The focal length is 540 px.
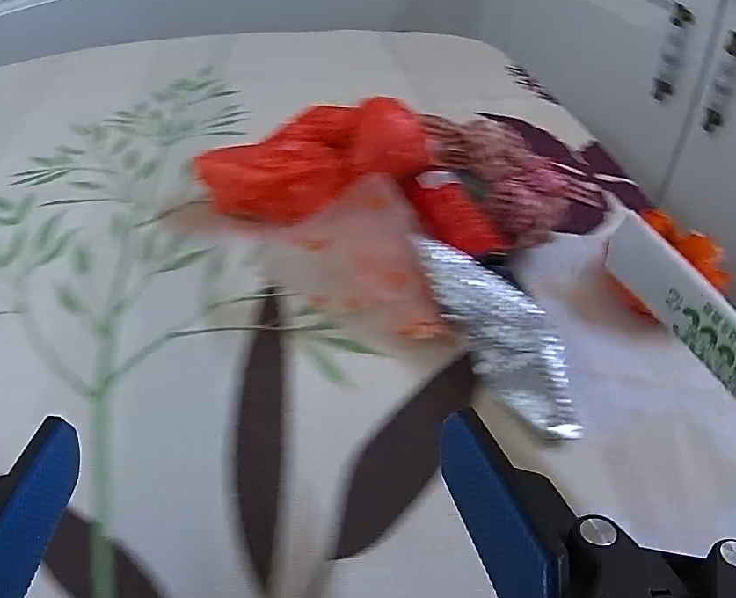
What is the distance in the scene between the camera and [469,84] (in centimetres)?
35.5

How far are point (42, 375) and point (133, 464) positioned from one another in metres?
0.051

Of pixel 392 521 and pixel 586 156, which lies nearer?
pixel 392 521

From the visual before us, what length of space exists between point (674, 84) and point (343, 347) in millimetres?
575

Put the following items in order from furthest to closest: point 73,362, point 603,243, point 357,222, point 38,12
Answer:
point 38,12
point 603,243
point 357,222
point 73,362

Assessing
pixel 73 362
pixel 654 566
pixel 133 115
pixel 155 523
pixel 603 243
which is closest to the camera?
pixel 654 566

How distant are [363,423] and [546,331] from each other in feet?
0.220

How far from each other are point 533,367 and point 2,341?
18.9 centimetres

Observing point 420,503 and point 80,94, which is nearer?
point 420,503

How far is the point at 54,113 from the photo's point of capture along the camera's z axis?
29.2 cm

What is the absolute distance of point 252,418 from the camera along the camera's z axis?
0.528 ft

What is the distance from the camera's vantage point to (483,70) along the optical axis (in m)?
0.378

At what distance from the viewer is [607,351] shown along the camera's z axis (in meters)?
0.195

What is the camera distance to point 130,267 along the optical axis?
0.200m

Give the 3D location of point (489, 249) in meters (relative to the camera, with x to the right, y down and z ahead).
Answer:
(0.045, -0.018, 0.196)

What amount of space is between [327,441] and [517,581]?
8.8cm

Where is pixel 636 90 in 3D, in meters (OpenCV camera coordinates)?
(0.349, -0.251, 0.583)

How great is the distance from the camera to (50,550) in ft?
0.391

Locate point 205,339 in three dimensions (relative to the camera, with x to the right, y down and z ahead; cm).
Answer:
(-5.6, 1.4, 18.0)

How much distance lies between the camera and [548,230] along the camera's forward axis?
0.694ft

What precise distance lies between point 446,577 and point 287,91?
11.46 inches

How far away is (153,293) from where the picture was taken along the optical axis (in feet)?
0.631

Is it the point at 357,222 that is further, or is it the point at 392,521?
the point at 357,222
